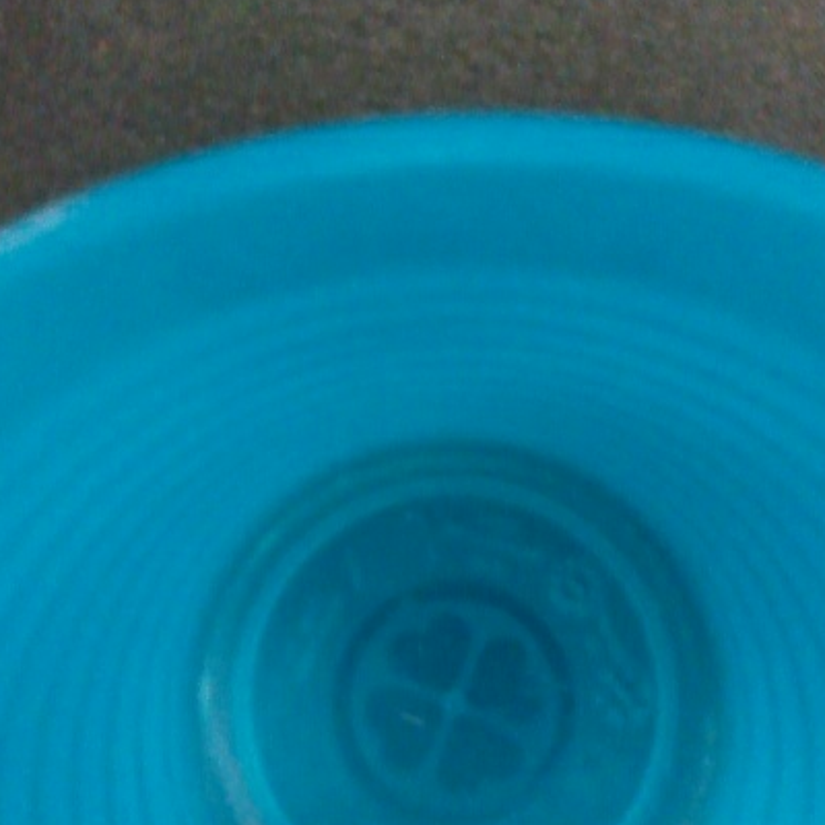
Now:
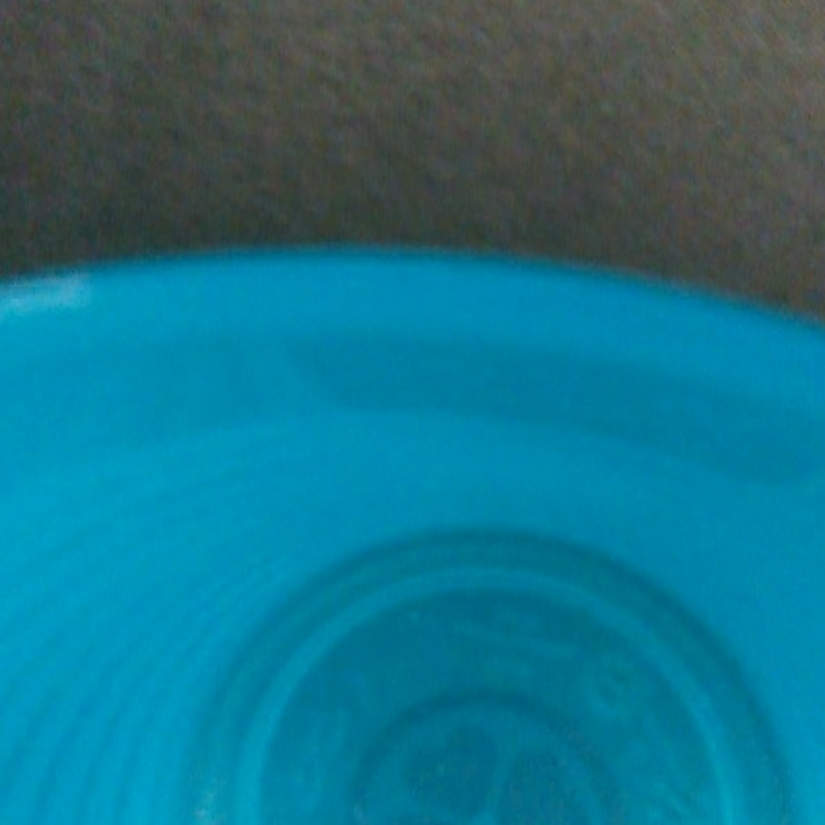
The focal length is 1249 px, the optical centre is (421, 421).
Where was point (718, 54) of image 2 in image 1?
out of view
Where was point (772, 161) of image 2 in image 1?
out of view
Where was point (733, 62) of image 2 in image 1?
out of view
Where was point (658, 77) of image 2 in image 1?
out of view
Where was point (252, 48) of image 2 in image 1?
out of view
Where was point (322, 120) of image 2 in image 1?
out of view
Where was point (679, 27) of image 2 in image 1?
out of view
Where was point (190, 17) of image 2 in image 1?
out of view
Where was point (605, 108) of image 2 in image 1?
out of view
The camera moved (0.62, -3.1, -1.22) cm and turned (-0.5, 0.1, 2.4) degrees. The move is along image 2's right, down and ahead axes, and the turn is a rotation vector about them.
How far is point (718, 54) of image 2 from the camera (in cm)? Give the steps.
In image 1: out of view, so can't triangulate
Estimated depth ≈ 14.1 cm
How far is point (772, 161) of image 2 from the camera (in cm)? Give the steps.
In image 1: out of view, so can't triangulate
Estimated depth ≈ 14.1 cm
